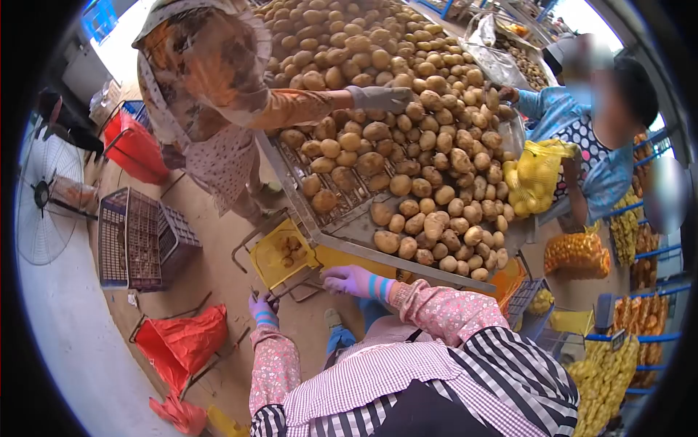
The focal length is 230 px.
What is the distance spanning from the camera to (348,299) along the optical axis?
134.0cm

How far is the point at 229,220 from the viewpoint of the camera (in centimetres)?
122.1

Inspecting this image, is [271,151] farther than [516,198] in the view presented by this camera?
No

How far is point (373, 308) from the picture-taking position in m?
0.989

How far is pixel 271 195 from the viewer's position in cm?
130.2

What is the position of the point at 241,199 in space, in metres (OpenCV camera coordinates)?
(-0.485, -0.085, 0.850)

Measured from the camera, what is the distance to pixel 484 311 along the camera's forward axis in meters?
0.316

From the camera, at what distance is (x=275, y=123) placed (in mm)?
412

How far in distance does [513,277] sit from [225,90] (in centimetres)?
107.0

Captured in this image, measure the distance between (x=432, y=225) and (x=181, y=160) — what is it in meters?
0.671

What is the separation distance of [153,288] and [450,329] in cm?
132.1

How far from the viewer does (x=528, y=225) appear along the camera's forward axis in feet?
2.129

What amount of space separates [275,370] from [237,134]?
578 millimetres

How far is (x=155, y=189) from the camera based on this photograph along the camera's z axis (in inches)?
41.74

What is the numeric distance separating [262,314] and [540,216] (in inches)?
39.84

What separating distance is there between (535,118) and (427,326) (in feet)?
2.682

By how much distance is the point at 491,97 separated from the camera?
517mm

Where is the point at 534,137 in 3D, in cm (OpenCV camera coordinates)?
(67.4, -31.3, 61.5)

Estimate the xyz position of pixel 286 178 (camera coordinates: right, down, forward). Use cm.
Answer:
(-17.7, -10.2, 53.3)
